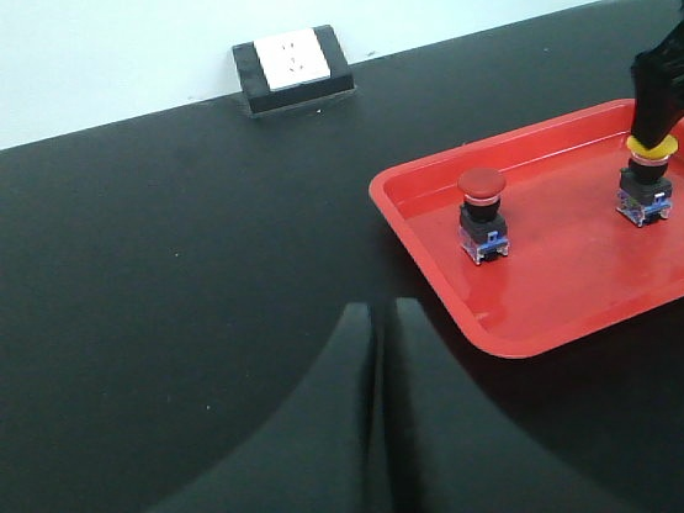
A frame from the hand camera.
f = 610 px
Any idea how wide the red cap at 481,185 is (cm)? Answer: 3.6 centimetres
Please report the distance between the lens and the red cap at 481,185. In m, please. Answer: Its depth is about 0.480 metres.
